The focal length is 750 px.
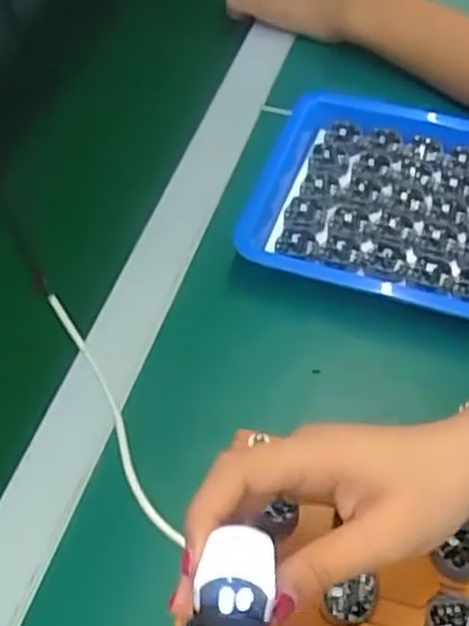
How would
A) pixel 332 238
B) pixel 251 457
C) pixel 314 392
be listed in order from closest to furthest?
pixel 251 457 → pixel 314 392 → pixel 332 238

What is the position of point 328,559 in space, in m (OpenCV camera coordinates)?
(0.036, 0.095, 0.286)

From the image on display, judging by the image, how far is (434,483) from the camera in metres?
0.29

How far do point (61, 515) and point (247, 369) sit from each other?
0.14 m

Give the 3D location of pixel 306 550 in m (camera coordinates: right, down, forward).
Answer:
(0.028, 0.092, 0.287)

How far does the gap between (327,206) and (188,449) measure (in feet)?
0.65

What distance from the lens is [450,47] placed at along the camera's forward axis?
0.58 m

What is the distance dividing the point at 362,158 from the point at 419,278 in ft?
0.38

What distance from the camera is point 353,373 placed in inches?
17.77

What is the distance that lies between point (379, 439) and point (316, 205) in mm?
243

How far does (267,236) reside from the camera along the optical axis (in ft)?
1.65

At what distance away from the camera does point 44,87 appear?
1476 mm

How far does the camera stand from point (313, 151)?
0.54 meters

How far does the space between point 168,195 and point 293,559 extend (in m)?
0.32

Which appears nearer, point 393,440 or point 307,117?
point 393,440

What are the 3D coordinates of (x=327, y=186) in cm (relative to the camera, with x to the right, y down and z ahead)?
(6.6, -8.9, 52.8)

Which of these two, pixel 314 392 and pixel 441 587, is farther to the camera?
pixel 314 392

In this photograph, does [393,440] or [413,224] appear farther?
[413,224]

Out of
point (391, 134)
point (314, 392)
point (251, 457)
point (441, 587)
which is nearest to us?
point (251, 457)

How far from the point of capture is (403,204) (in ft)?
1.69

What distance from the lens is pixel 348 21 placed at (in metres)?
0.61

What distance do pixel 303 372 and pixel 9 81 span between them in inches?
45.08

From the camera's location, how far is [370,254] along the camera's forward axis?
0.49 meters
